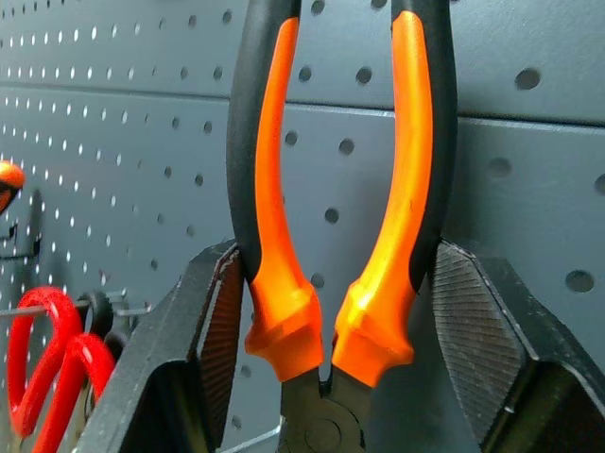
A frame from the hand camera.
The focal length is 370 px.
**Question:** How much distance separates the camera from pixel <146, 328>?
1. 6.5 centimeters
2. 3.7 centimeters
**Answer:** 1

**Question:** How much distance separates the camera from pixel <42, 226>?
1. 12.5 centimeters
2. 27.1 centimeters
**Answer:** 2

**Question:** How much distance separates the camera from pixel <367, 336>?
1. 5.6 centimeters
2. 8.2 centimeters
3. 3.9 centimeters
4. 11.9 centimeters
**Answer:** 2

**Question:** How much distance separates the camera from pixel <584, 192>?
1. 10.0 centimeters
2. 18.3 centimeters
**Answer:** 1

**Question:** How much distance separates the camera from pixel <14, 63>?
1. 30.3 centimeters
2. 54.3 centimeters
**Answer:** 1

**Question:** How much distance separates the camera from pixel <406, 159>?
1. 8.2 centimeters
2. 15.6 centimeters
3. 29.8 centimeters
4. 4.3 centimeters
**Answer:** 1

